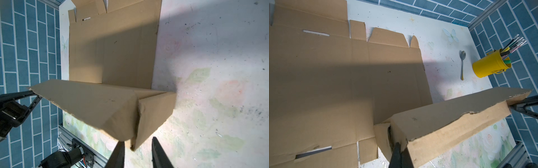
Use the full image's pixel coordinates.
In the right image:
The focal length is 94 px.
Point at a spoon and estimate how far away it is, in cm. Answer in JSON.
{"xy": [462, 63], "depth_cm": 49.4}
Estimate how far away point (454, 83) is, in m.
0.433
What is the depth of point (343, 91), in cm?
24.5
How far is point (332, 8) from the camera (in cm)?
26.7
